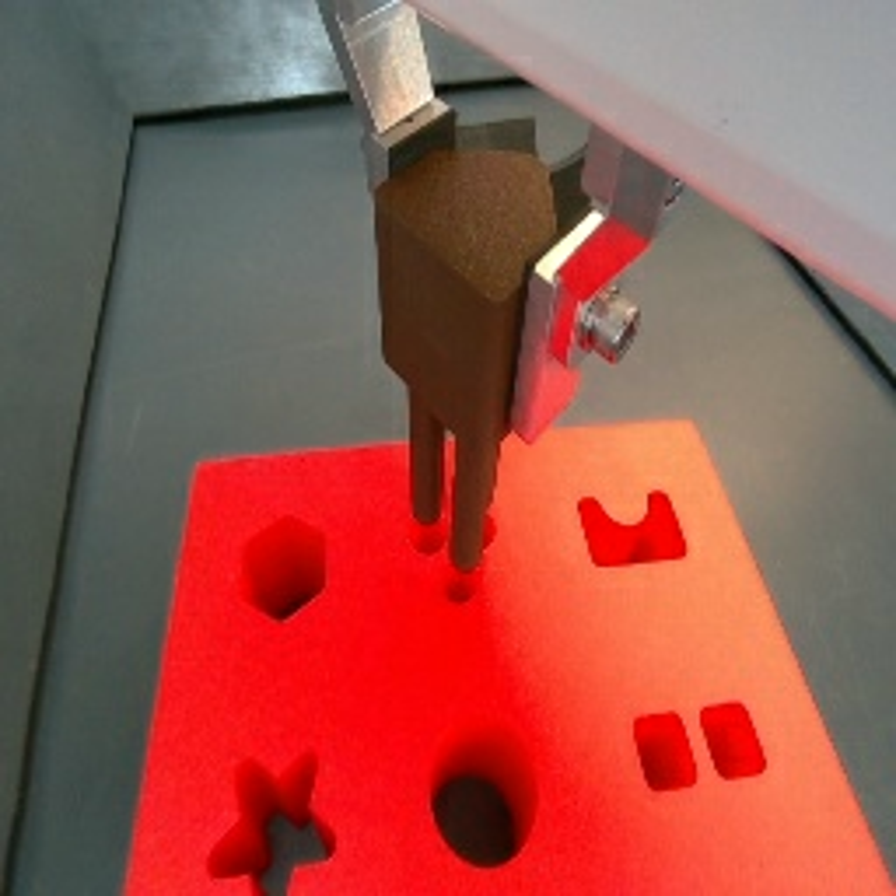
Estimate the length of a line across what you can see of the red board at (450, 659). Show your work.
Real size ≈ 22.8 cm
Edge pixels: (166, 659), (792, 659)
Apparent size = 792 - 166 = 626 px
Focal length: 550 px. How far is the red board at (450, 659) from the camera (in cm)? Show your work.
Depth = focal length * real size / apparent size = 550 * 22.8 / 626 = 20.0 cm
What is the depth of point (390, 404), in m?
0.327
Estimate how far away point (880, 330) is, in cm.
36.2
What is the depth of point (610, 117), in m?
0.078
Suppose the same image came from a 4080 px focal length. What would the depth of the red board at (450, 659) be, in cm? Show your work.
Depth = focal length * real size / apparent size = 4080 * 22.8 / 626 = 148.6 cm
